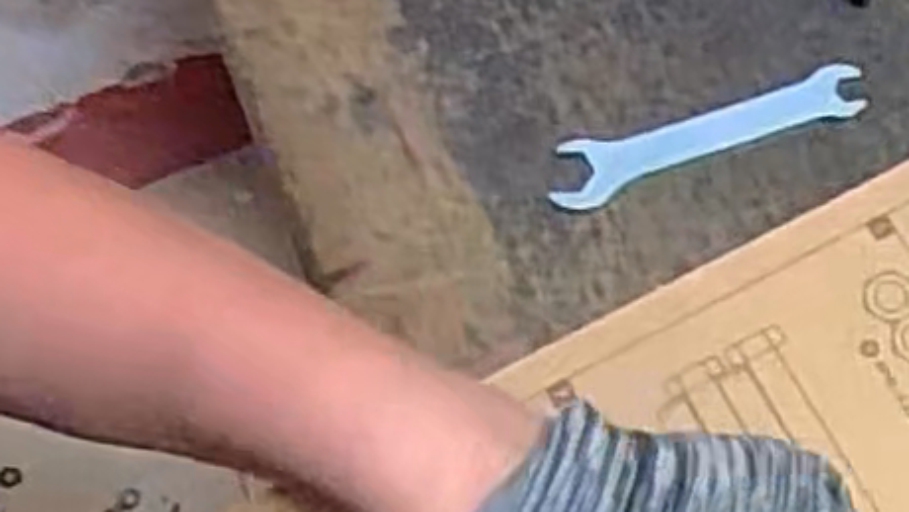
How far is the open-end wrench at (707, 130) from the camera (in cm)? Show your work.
Edge pixels: (547, 196), (867, 104)
True size across the line of sight ≈ 11.3 cm
Apparent size = √((867 − 547)² + (196 − 104)²) = 333 px
Focal length ≈ 1360 px
Depth = focal length × true size ÷ apparent size = 1360 × 11.3 ÷ 333 = 46.2 cm
